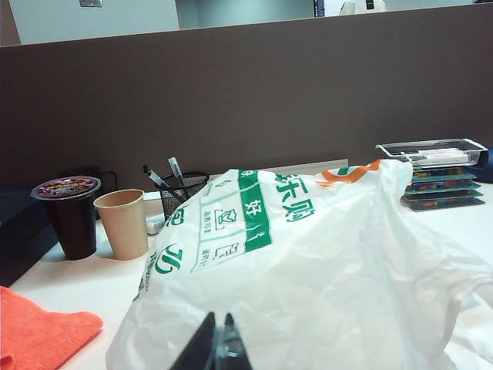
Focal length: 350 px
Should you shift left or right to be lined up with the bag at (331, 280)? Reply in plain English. For alignment with the bag, the direction of travel is right.
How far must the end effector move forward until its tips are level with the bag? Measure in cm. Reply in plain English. The fingertips would come level with the bag after a forward move of 12.6 cm.
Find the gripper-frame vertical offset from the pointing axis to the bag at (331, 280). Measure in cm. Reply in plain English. In the gripper's frame, the vertical correction needed to align with the bag at (331, 280) is 10.5 cm down.
